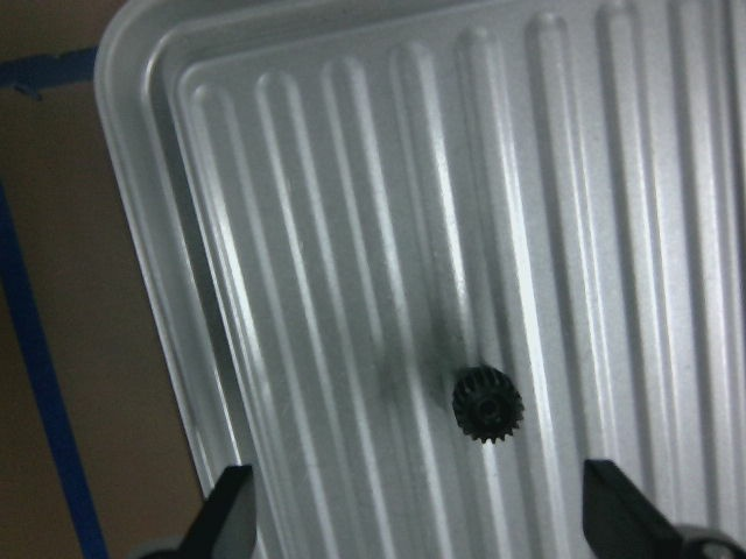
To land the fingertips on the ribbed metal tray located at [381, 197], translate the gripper 1.0 cm to the left, 8.3 cm up and 1.5 cm forward.
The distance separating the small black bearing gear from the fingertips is 3.2 cm.
